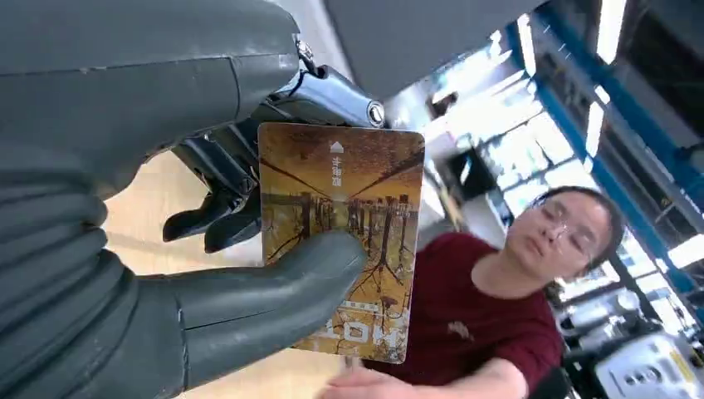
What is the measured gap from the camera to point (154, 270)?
1.231 ft

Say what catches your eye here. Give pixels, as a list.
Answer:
- card [366, 174]
